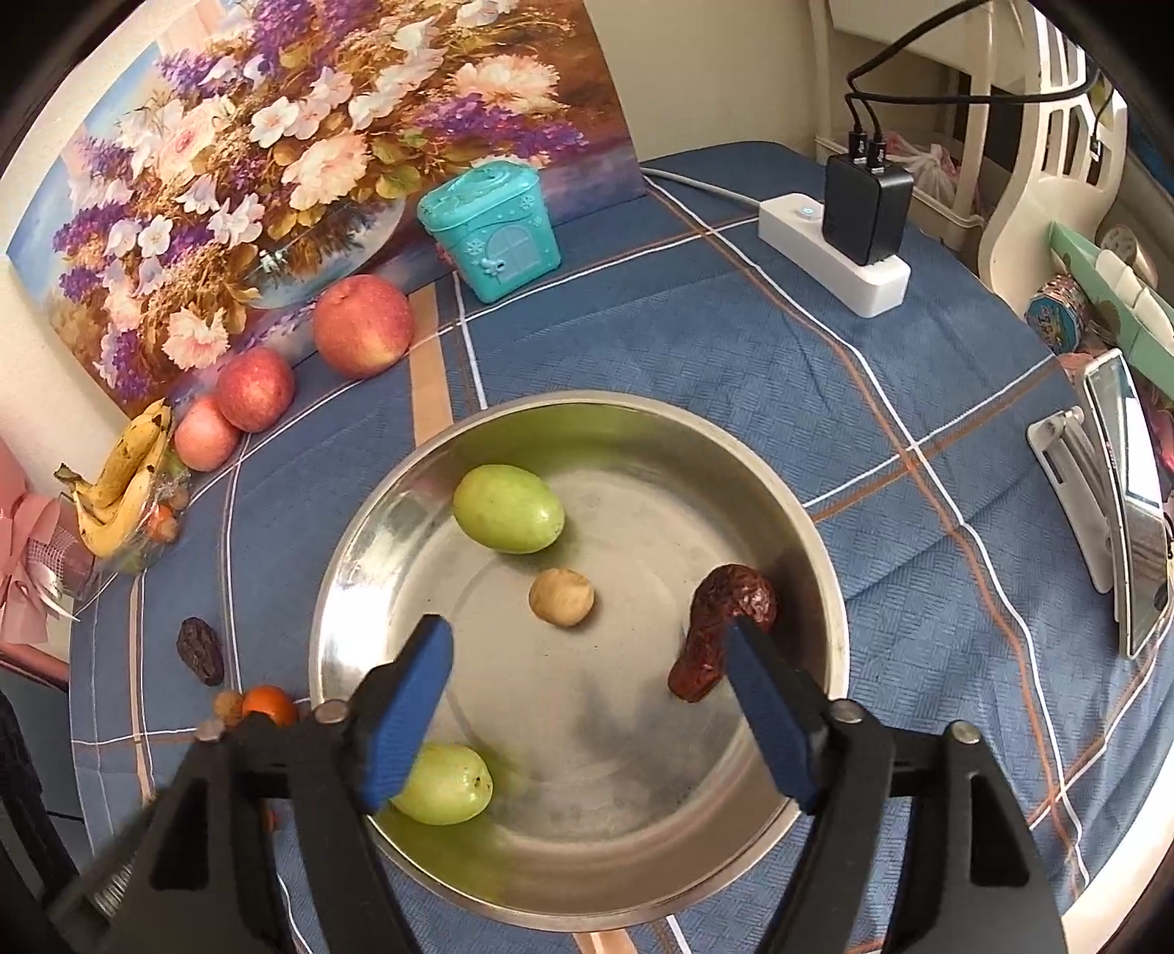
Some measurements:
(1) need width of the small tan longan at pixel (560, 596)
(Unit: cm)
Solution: 2.8 cm.
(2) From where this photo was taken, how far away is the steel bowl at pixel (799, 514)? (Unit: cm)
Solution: 15.7 cm.
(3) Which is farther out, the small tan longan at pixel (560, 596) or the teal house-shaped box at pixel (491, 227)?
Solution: The teal house-shaped box.
